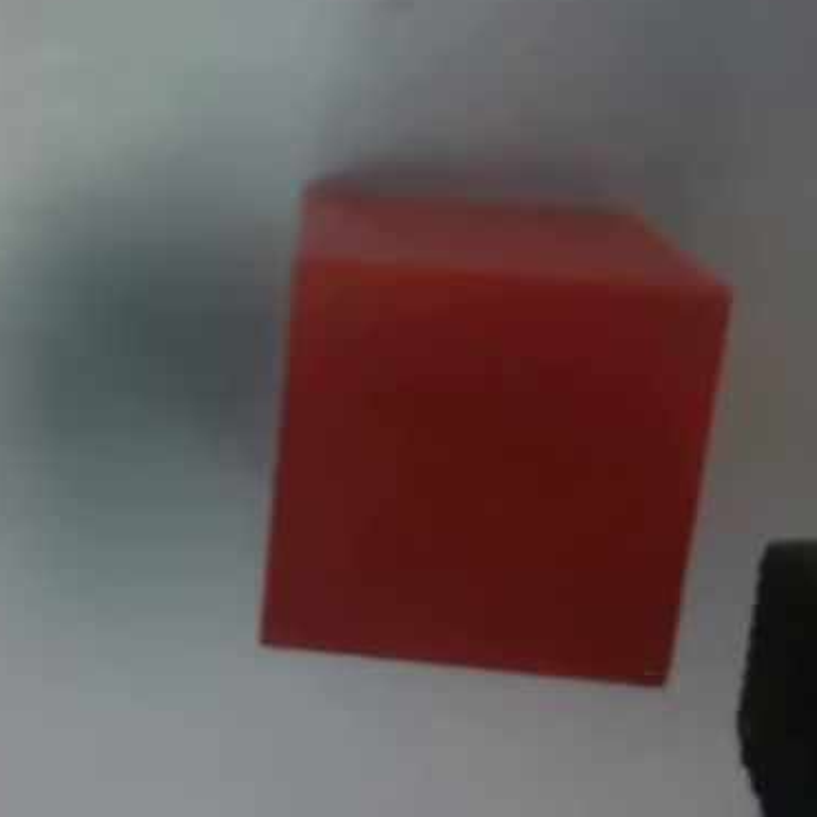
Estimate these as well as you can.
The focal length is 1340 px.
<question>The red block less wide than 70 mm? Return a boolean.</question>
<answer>true</answer>
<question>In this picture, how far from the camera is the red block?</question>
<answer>125 mm</answer>
